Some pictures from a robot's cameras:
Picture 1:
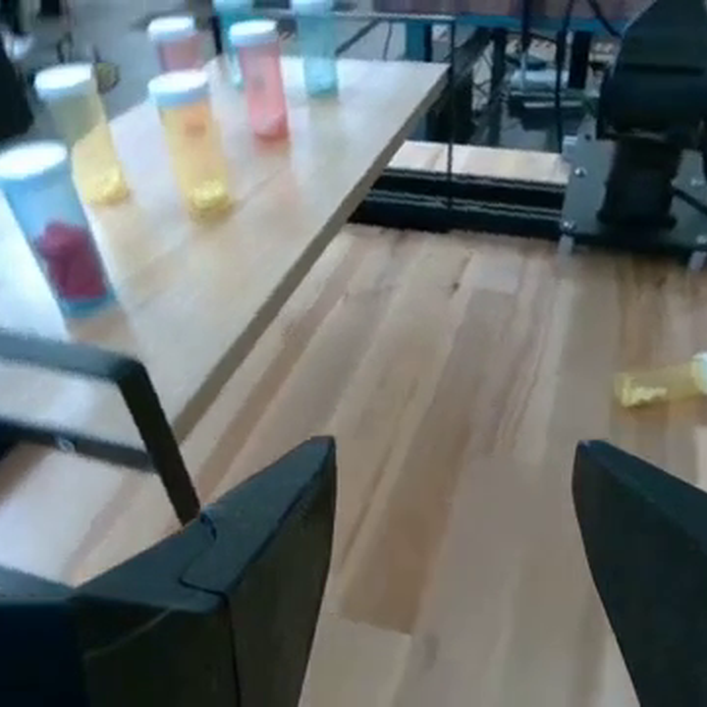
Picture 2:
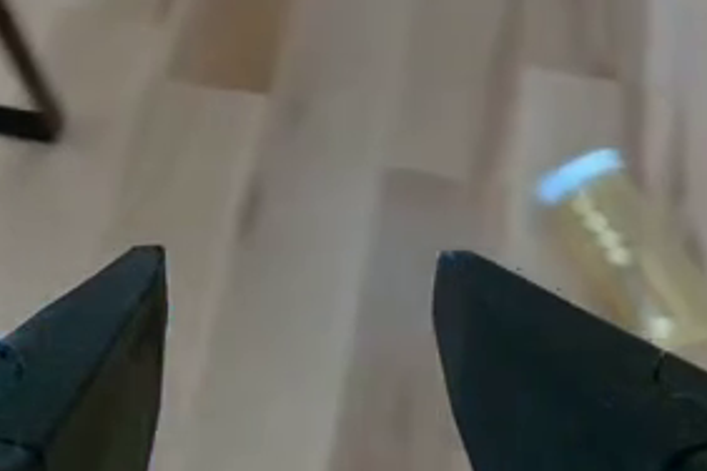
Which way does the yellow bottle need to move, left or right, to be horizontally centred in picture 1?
Right
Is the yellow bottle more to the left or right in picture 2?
Right
